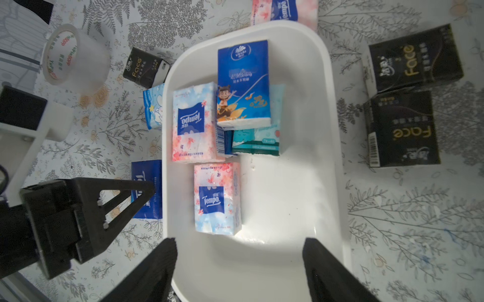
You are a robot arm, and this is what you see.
<question>To move the tape roll toward the middle of the image, do I slide it left or right?</question>
<answer>Right</answer>
<question>Suppose a gust pushed the tape roll leftward in the camera's view. Would that bring it nearer to the teal fish packet @ (258, 141) side to side?</question>
<answer>No</answer>
<question>Suppose a laser rangefinder on the camera measures both. Which reflection returns sooner, the teal fish packet @ (258, 141) or the tape roll?</question>
<answer>The teal fish packet</answer>
